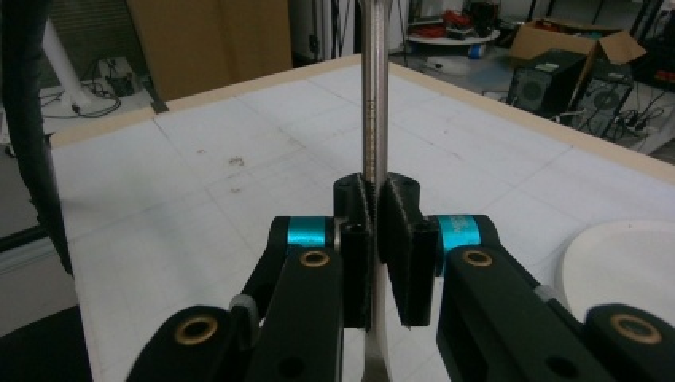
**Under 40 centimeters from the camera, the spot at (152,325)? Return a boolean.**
true

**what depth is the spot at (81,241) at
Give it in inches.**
about 11.8 inches

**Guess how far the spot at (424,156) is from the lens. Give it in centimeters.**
about 39.8 centimeters

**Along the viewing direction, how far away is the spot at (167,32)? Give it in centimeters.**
about 162.9 centimeters

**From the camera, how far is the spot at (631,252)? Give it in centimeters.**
about 26.7 centimeters

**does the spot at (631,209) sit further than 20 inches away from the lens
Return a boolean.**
false

